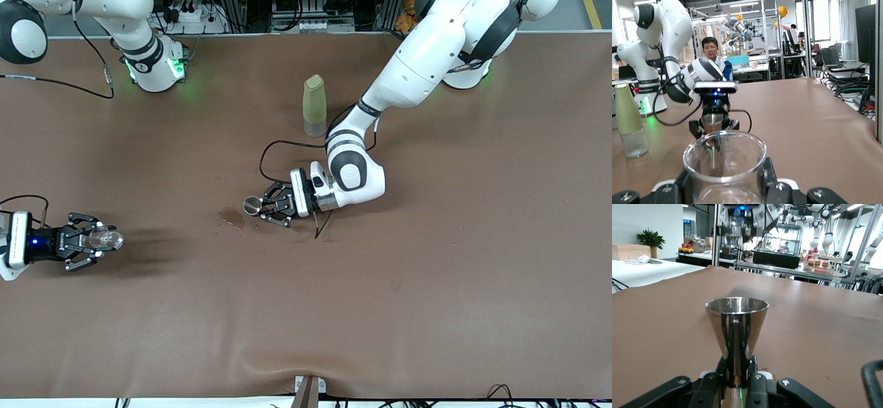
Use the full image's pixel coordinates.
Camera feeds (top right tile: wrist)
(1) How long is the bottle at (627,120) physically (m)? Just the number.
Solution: 0.236
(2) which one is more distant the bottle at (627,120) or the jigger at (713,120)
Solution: bottle
